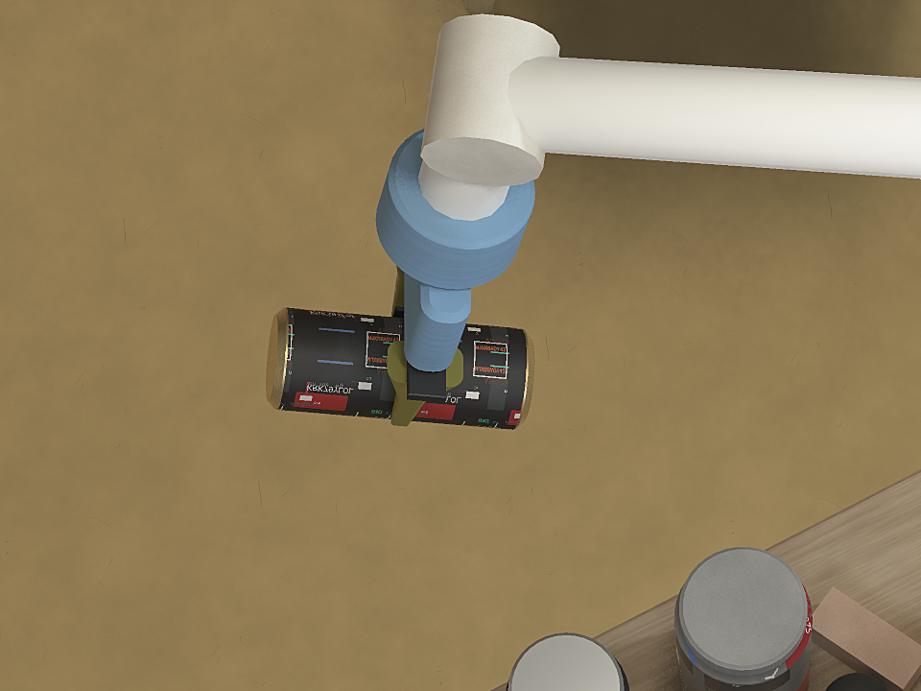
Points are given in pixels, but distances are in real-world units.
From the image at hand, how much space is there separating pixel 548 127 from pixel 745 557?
1.138 ft

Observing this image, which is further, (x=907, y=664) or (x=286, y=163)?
(x=286, y=163)

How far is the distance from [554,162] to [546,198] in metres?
0.034

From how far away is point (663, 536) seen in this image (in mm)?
2975

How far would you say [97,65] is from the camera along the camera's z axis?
10.379 ft

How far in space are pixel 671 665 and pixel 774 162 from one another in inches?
19.48

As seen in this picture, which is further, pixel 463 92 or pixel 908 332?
pixel 908 332

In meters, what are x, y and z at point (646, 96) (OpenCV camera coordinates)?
(0.082, -0.110, 1.585)

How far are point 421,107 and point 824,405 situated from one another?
1.458 ft

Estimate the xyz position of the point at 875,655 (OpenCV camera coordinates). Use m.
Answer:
(0.227, 0.170, 1.956)

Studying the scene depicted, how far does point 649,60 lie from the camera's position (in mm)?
3124

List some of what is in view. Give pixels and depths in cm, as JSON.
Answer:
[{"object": "jar", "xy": [743, 625], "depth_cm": 185.1}]

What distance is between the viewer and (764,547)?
2.965m

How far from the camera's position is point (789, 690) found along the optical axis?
6.256ft

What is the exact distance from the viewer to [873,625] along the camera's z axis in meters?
1.962

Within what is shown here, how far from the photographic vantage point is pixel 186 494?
9.907ft

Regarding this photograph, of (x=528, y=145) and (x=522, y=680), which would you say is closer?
(x=528, y=145)

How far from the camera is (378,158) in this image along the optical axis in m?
3.112
